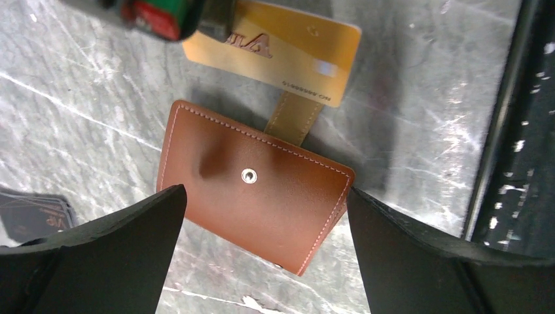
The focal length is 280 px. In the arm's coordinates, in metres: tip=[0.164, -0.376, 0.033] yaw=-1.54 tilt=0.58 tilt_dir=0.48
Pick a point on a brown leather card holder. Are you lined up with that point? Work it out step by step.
Brown leather card holder: at (268, 190)
Where the gripper would land: (267, 188)
Error right in the image ≈ 0.001 m
Error up in the image ≈ -0.001 m
Image right, in the arm's axes = (cos(yaw), sin(yaw)) = (cos(-1.54), sin(-1.54)) = (0.031, -1.000)
Image up, in the arm's axes = (-sin(yaw), cos(yaw)) = (1.000, 0.031)
Move = error right * image right + error up * image up = 0.001 * (0.031, -1.000) + (-0.001) * (1.000, 0.031) = (-0.001, -0.001) m
Target = tip + move = (0.164, -0.376) + (-0.001, -0.001) = (0.163, -0.377) m
Length of the move = sqrt((-0.001)^2 + (-0.001)^2) = 0.001 m
Lined up (within 0.02 m)? 0.001 < 0.02, so yes
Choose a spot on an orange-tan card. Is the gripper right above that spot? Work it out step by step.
Orange-tan card: at (290, 48)
Where the gripper would land: (267, 188)
Error right in the image ≈ 0.013 m
Error up in the image ≈ 0.071 m
Image right, in the arm's axes = (cos(yaw), sin(yaw)) = (cos(-1.54), sin(-1.54)) = (0.031, -1.000)
Image up, in the arm's axes = (-sin(yaw), cos(yaw)) = (1.000, 0.031)
Move = error right * image right + error up * image up = 0.013 * (0.031, -1.000) + 0.071 * (1.000, 0.031) = (0.071, -0.011) m
Target = tip + move = (0.164, -0.376) + (0.071, -0.011) = (0.235, -0.387) m
Length of the move = sqrt(0.071^2 + (-0.011)^2) = 0.072 m
Lined up (within 0.02 m)? 0.072 >= 0.02, so no
